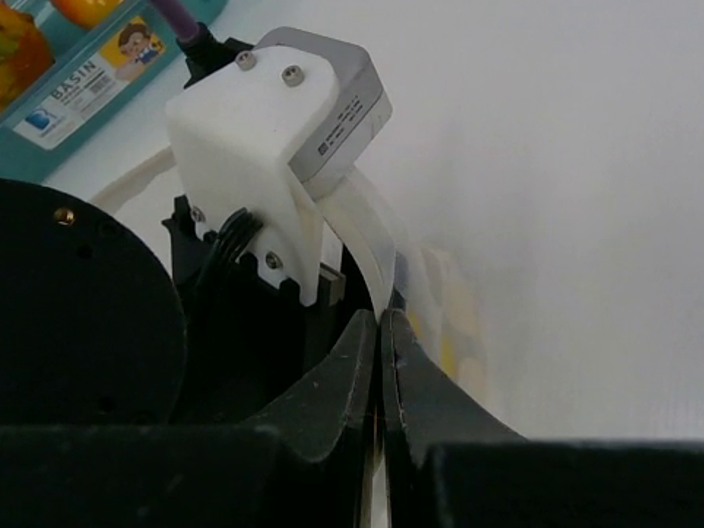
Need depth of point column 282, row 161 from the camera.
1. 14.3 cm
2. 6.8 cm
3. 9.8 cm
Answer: 1
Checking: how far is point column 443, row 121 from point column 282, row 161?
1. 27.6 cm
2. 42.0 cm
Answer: 1
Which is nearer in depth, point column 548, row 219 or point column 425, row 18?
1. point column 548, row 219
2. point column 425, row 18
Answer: 1
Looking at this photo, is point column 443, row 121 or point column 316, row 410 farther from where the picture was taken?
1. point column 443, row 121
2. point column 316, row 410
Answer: 1
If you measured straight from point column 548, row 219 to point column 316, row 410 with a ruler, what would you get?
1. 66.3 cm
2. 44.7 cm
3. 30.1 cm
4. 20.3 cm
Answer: 3
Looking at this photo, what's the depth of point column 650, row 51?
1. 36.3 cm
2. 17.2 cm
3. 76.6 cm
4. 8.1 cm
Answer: 1
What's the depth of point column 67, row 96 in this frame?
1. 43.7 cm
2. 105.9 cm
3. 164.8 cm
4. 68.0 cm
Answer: 1
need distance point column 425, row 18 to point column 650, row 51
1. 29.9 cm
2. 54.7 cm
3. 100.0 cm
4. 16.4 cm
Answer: 4
